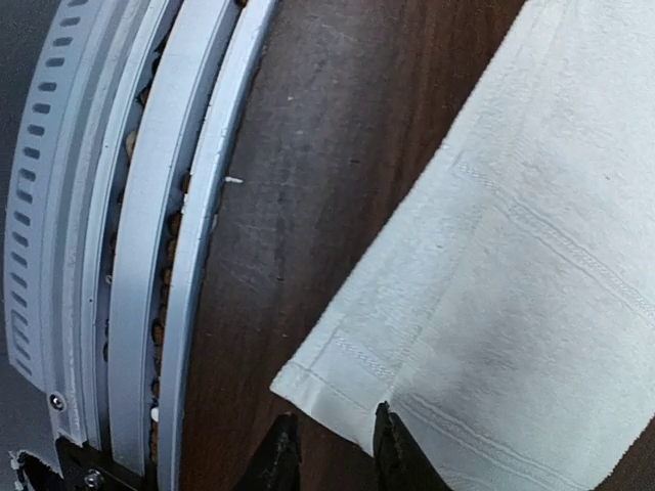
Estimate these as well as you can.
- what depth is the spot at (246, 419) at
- 0.122 metres
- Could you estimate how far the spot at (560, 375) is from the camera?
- 0.104 metres
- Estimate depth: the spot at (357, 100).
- 0.105 metres
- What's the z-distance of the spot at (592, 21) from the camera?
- 0.089 metres
